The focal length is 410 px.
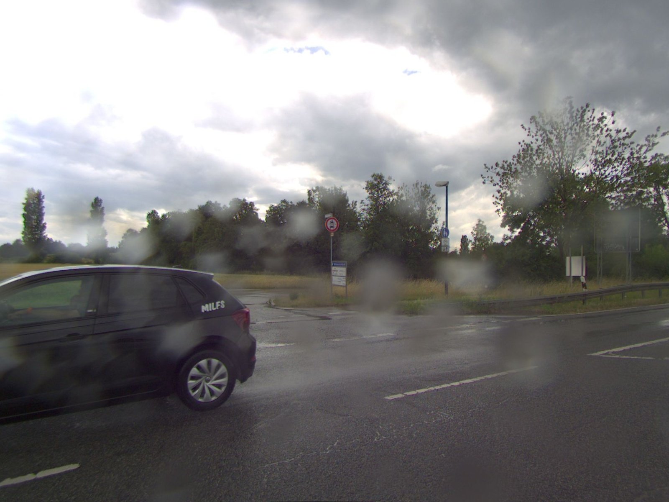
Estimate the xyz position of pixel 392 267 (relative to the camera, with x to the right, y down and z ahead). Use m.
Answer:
(5.70, 1.57, 40.75)

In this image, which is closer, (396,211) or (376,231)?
(376,231)

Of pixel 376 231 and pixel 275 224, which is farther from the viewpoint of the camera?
pixel 275 224

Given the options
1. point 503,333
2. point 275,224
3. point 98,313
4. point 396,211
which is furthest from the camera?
point 275,224

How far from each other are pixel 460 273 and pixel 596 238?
599 inches

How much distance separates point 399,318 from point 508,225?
42.9 metres

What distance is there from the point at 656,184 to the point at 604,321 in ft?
113

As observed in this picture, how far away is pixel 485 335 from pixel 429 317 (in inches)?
123

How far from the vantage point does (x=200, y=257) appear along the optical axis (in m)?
71.5

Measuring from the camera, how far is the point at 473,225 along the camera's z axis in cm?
4641

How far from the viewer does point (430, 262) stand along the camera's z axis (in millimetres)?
42667

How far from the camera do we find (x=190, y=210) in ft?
258

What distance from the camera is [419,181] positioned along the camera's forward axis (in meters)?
43.1

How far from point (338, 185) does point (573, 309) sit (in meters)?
41.6

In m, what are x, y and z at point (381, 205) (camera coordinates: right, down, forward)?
(5.54, -5.21, 49.15)

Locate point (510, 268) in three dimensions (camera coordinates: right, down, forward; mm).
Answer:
(19029, 1866, 45398)

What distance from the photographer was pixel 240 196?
6330cm

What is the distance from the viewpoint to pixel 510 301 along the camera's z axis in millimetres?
14759

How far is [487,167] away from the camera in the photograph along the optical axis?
99.0 feet

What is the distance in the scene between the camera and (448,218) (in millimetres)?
17624

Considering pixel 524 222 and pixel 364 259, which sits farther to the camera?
pixel 524 222

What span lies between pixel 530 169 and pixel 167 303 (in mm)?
33003

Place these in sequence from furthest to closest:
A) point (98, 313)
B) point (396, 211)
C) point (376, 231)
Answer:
point (396, 211)
point (376, 231)
point (98, 313)
